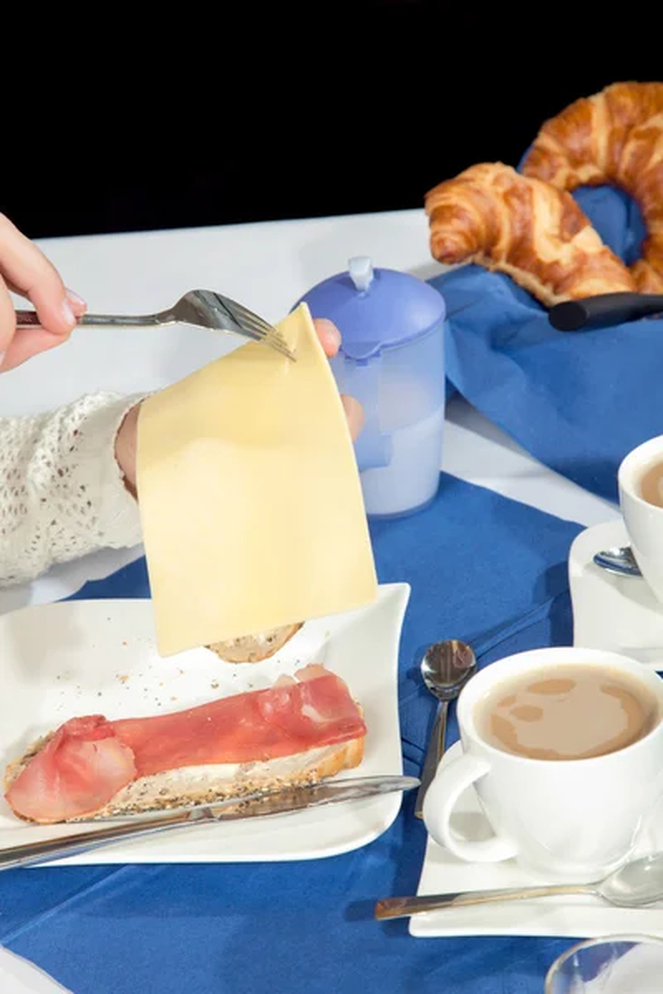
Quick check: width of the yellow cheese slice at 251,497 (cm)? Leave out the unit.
8.9
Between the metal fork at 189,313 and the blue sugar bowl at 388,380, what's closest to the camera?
metal fork
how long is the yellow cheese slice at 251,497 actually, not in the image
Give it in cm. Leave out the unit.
13.3
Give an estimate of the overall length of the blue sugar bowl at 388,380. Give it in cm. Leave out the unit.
12.5
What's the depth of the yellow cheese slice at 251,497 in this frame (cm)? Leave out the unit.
78.9
